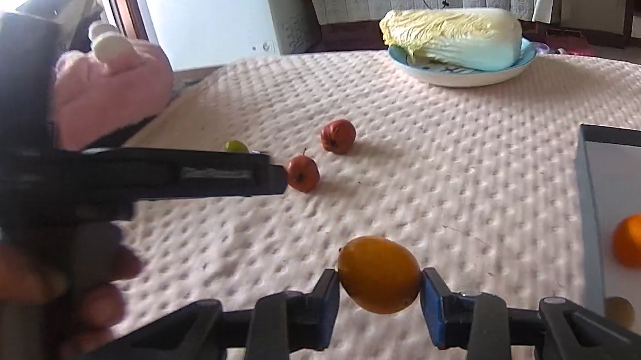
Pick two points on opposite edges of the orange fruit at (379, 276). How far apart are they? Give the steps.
True size ~ 2.9 cm
Endpoints: (379, 236), (379, 313)
Size in pixels = 313 - 236 = 77 px
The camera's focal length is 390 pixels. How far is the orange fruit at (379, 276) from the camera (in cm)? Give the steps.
Depth = focal length * true size / size in pixels = 390 * 2.9 / 77 = 14.7 cm
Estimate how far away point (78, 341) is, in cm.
11.3
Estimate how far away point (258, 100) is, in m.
0.506
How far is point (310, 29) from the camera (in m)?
2.036
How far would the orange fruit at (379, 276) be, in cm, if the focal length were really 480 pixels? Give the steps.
Depth = focal length * true size / size in pixels = 480 * 2.9 / 77 = 18.1 cm
